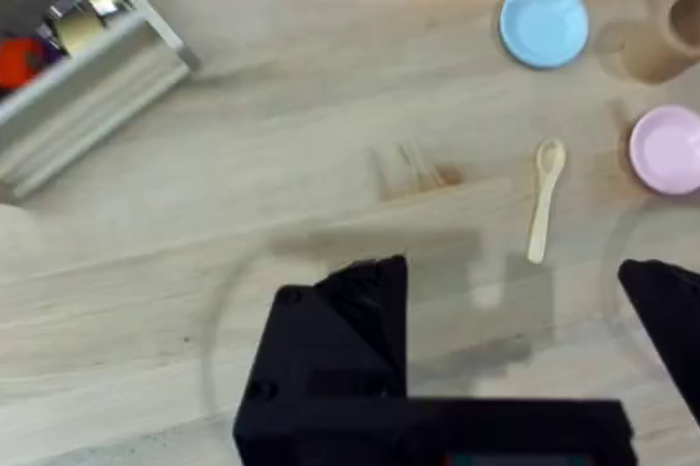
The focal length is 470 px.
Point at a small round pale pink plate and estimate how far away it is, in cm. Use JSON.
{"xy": [673, 137], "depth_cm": 42.0}
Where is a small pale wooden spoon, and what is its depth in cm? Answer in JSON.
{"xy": [551, 155], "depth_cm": 41.4}
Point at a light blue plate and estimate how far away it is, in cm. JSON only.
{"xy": [543, 25], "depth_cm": 42.1}
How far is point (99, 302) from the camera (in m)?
0.372
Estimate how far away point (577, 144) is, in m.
0.418
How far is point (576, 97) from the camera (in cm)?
42.1
